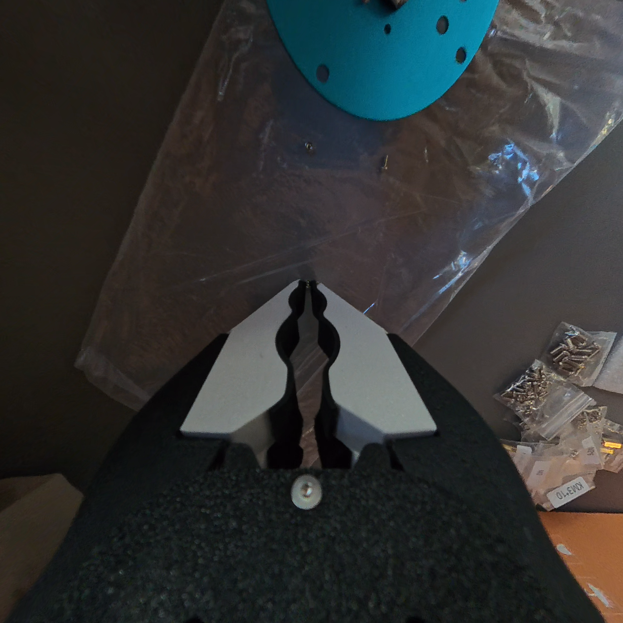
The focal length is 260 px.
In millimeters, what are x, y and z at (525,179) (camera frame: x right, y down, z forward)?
(116, -72, 142)

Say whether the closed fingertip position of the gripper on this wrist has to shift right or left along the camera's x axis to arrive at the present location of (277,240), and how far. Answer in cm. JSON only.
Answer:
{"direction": "left", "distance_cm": 1.8}

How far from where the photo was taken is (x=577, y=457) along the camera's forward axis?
0.188m

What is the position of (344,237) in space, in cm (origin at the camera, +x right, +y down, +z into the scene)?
(1.9, -4.2, 14.8)

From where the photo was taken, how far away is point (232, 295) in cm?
15.5

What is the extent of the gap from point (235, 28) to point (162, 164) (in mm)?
69

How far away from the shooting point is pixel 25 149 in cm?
12.7

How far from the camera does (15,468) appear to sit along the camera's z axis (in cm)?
18.6

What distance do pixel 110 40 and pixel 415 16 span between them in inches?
5.07

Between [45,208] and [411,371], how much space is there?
0.191 meters

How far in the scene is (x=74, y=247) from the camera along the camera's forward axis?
0.142 meters

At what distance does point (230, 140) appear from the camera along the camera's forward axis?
13.0cm

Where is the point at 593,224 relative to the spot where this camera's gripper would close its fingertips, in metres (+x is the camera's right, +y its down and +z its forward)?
(0.166, -0.036, 0.001)

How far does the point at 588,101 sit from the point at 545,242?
0.067 meters

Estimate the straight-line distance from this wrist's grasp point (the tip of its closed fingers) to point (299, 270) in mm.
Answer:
11

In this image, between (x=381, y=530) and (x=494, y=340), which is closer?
(x=381, y=530)

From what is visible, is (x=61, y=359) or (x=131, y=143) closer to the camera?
(x=131, y=143)

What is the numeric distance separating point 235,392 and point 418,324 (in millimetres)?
131

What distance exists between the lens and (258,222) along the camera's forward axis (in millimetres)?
144

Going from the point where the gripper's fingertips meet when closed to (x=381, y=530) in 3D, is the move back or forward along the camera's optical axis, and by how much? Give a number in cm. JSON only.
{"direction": "back", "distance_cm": 10.8}

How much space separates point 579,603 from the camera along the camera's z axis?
40 mm

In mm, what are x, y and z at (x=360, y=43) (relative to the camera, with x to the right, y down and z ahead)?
(15, -84, 82)

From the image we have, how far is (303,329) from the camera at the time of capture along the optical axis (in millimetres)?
164

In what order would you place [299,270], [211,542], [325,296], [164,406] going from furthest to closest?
[299,270]
[325,296]
[164,406]
[211,542]

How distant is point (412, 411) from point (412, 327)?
0.108 meters

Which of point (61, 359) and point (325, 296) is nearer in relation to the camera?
point (325, 296)

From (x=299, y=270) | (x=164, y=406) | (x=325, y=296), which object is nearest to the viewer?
(x=164, y=406)
